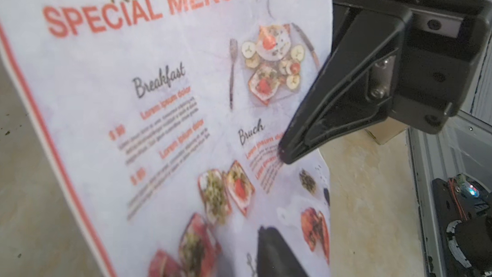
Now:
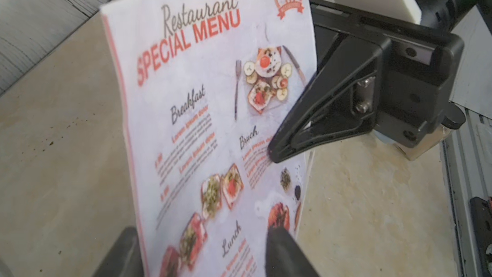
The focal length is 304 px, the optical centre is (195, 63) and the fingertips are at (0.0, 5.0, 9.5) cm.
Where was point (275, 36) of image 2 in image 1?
[281, 11]
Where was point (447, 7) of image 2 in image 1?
out of view
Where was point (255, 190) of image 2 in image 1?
[271, 195]
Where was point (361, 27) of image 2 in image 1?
[375, 0]
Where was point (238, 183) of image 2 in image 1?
[247, 185]
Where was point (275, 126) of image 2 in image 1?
[285, 120]
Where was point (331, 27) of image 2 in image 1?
[340, 2]
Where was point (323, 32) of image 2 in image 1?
[335, 8]
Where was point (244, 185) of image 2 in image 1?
[255, 188]
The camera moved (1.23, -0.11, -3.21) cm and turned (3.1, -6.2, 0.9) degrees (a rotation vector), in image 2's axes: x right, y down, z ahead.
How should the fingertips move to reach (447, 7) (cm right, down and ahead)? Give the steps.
Match in image 1: out of view, so can't triangulate
Estimated depth ≈ 20.5 cm
Right of the camera ≈ 17.0 cm
Down from the camera ≈ -3.6 cm
Offset = (right, down, depth) − fingertips = (17.0, -3.6, 20.5) − (0.0, 5.0, 9.5) = (17.0, -8.6, 11.0) cm
If I closed now, would that point be between the fingertips? no
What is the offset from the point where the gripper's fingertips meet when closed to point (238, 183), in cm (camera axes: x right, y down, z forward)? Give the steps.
Match in image 1: (247, 185)
Lens distortion: small
Without the rotation = (247, 185) rotated by (-3.1, 6.2, -0.9) degrees = (286, 207)
Parallax in x = 286 − 238 = 48 px
Pixels from centre = 286 − 195 = 91 px
Depth = (focal length × move right − pixels from centre × move ahead) ÷ parallax = (304 × 1.23 − 91 × (-3.21)) ÷ 48 = (373.92 − (-292.11)) ÷ 48 = 666.03 ÷ 48 = 13.9 cm
Right of the camera ≈ 2.0 cm
Down from the camera ≈ 5.1 cm
Offset = (right, down, depth) − fingertips = (2.0, 5.1, 13.9) − (0.0, 5.0, 9.5) = (2.0, 0.1, 4.4) cm
If I closed now, would that point be between the fingertips? no
